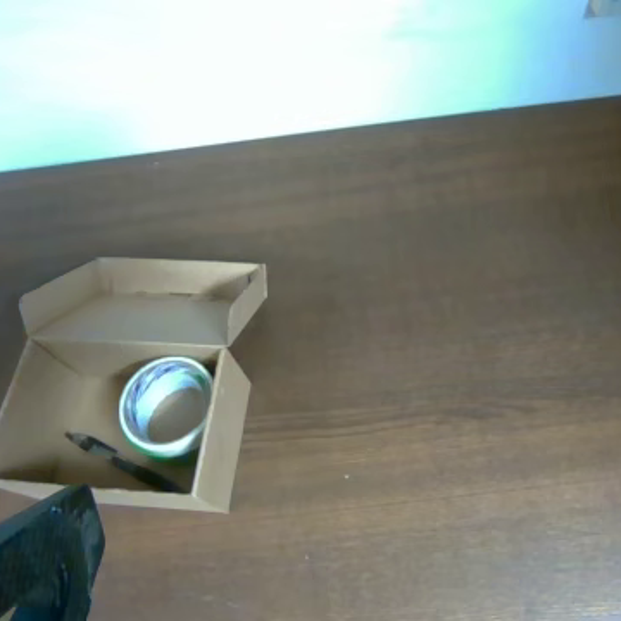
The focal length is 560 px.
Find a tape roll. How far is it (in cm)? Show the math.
Location: (171, 373)
Opposite edges: (155, 455), (171, 358)
Span in the image = √((171 - 155)² + (455 - 358)²) = 98 px
Actual span ≈ 9.1 cm
Depth = focal length × actual span / span in the image = 560 × 9.1 / 98 = 52.0 cm
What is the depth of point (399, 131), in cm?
75.9
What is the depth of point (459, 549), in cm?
51.7
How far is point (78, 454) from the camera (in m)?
0.567
